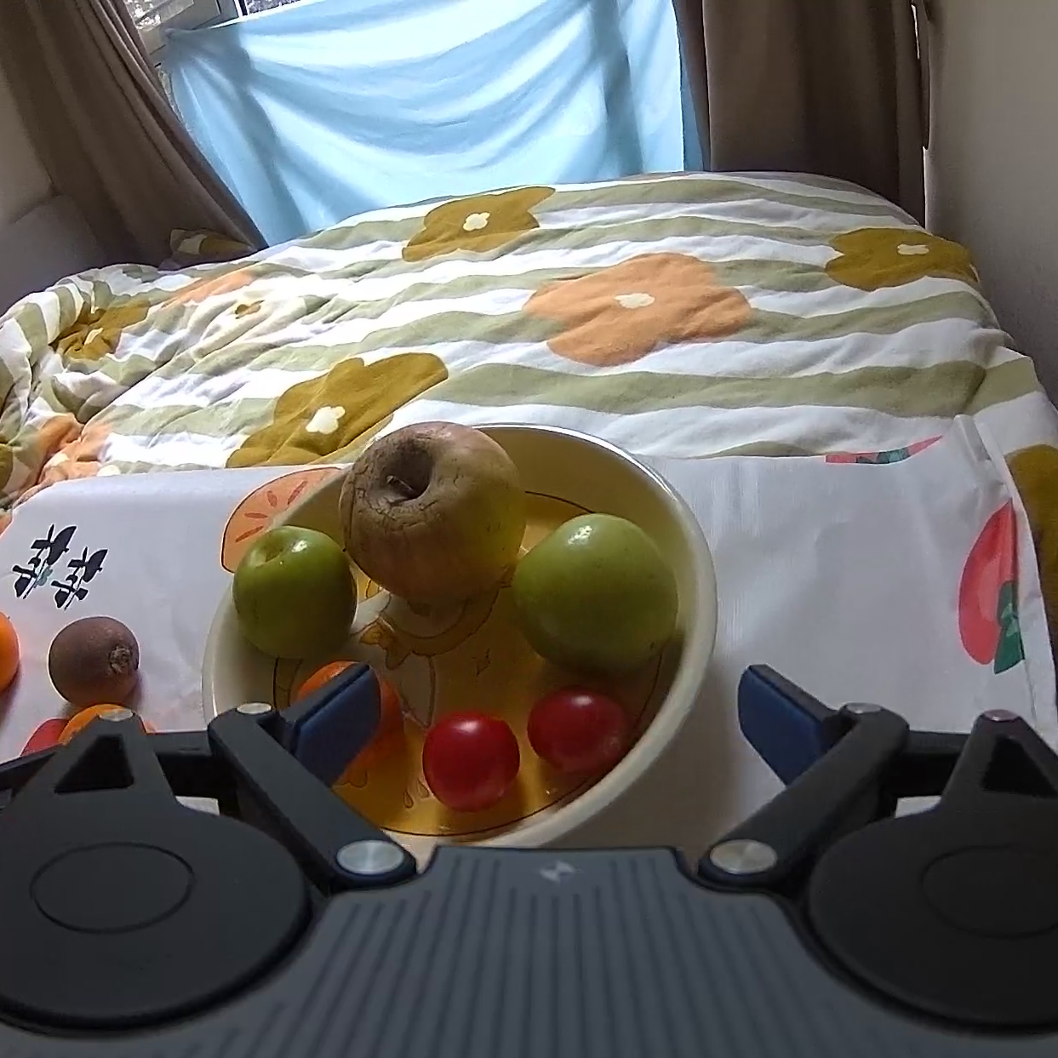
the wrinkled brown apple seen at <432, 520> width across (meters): 0.071
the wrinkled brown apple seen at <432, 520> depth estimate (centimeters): 22.0
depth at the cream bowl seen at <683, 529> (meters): 0.229
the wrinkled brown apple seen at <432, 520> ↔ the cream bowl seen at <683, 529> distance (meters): 0.090
